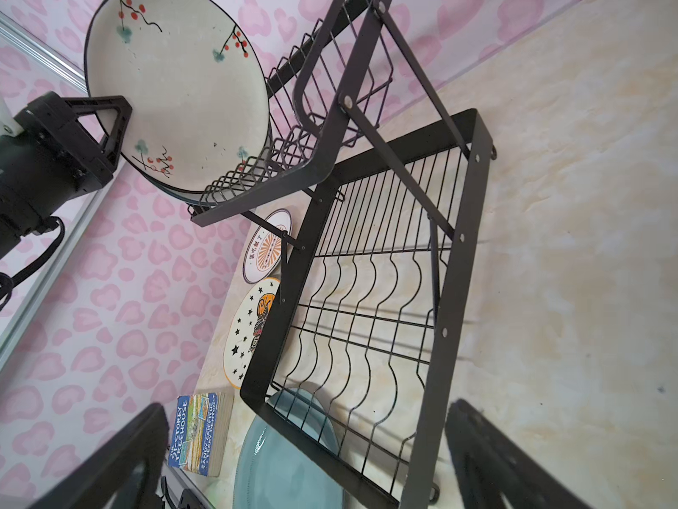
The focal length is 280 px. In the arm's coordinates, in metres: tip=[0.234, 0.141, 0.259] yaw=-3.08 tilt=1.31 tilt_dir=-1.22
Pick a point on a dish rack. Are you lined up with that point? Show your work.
Dish rack: pixel (361, 334)
Where the gripper would land if it went straight down: (537, 473)
Error right in the picture ≈ -0.142 m
Error up in the picture ≈ 0.162 m
Picture right, in the arm's axes = (cos(yaw), sin(yaw)) = (cos(-3.08), sin(-3.08)) = (-0.998, -0.062)
Picture up, in the arm's axes = (-sin(yaw), cos(yaw)) = (0.062, -0.998)
Move = error right × picture right + error up × picture up = -0.142 × (-0.998, -0.062) + 0.162 × (0.062, -0.998) = (0.152, -0.153) m
New position = tip + move = (0.234, 0.141) + (0.152, -0.153) = (0.386, -0.012) m
Distance to move = √(0.152² + (-0.153)²) = 0.216 m
Lined up (within 0.02 m)? 0.216 ≥ 0.02, so no
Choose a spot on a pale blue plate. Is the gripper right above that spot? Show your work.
Pale blue plate: pixel (279, 479)
Where the gripper would land if it went straight down: (537, 473)
Error right in the picture ≈ -0.312 m
Error up in the picture ≈ 0.017 m, after correcting for the viewing angle (in raw pixels, the point is below the landing spot)
Picture right, in the arm's axes = (cos(yaw), sin(yaw)) = (cos(-3.08), sin(-3.08)) = (-0.998, -0.062)
Picture up, in the arm's axes = (-sin(yaw), cos(yaw)) = (0.062, -0.998)
Move = error right × picture right + error up × picture up = -0.312 × (-0.998, -0.062) + 0.017 × (0.062, -0.998) = (0.312, 0.002) m
New position = tip + move = (0.234, 0.141) + (0.312, 0.002) = (0.546, 0.143) m
Distance to move = √(0.312² + 0.002²) = 0.312 m
Lined up (within 0.02 m)? 0.312 ≥ 0.02, so no
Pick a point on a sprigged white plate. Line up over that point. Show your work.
Sprigged white plate: pixel (168, 51)
Where the gripper would land if it went straight down: (537, 473)
Error right in the picture ≈ -0.090 m
Error up in the picture ≈ 0.339 m
Picture right, in the arm's axes = (cos(yaw), sin(yaw)) = (cos(-3.08), sin(-3.08)) = (-0.998, -0.062)
Picture up, in the arm's axes = (-sin(yaw), cos(yaw)) = (0.062, -0.998)
Move = error right × picture right + error up × picture up = -0.090 × (-0.998, -0.062) + 0.339 × (0.062, -0.998) = (0.111, -0.333) m
New position = tip + move = (0.234, 0.141) + (0.111, -0.333) = (0.345, -0.192) m
Distance to move = √(0.111² + (-0.333)²) = 0.351 m
Lined up before the move (within 0.02 m)? 0.351 ≥ 0.02, so no
